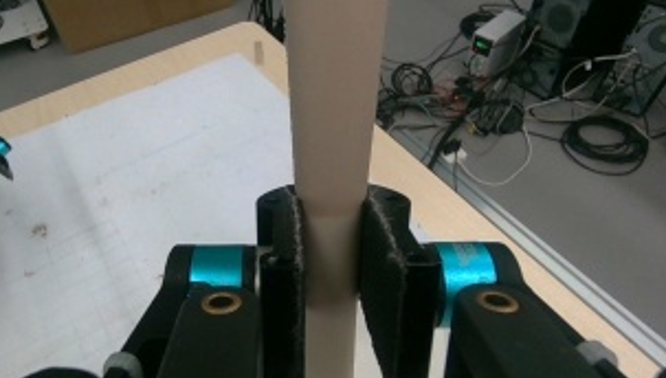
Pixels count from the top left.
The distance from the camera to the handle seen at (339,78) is 8.1 cm.
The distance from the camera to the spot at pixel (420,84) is 175.6 cm.
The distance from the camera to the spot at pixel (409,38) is 194.9 cm.
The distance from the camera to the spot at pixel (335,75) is 8.0 cm.
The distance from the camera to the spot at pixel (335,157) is 8.6 cm.
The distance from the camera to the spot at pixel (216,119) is 60.3 cm.
